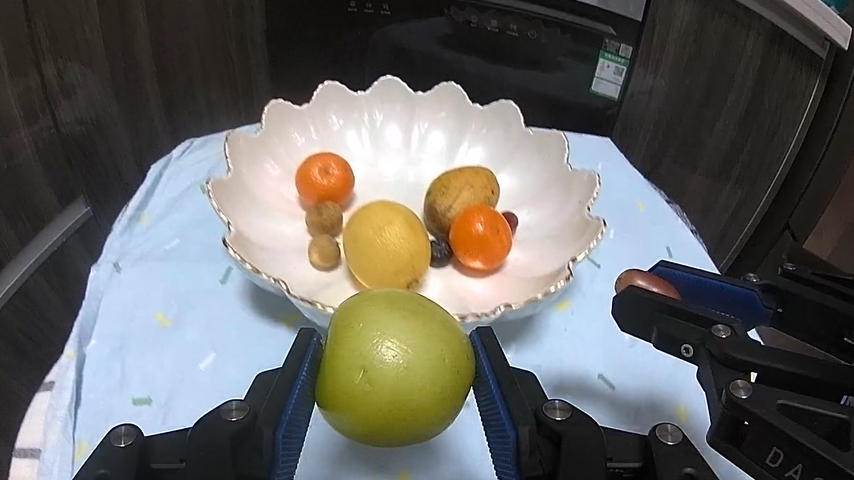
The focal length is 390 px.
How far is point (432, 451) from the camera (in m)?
0.19
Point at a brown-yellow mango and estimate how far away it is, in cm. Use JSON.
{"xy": [460, 190], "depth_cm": 29.2}
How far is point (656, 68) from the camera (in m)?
0.41
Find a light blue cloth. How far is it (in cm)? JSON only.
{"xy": [157, 313], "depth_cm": 23.2}
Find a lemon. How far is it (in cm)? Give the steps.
Location: (387, 243)
Opposite edges: (343, 245), (430, 245)
Apparent size = 430 − 343 = 87 px
True size ≈ 5.3 cm
Distance = focal length × true size / apparent size = 390 × 5.3 / 87 = 23.8 cm
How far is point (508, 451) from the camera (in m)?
0.07
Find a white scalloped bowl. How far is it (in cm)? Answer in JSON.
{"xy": [563, 186], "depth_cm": 29.4}
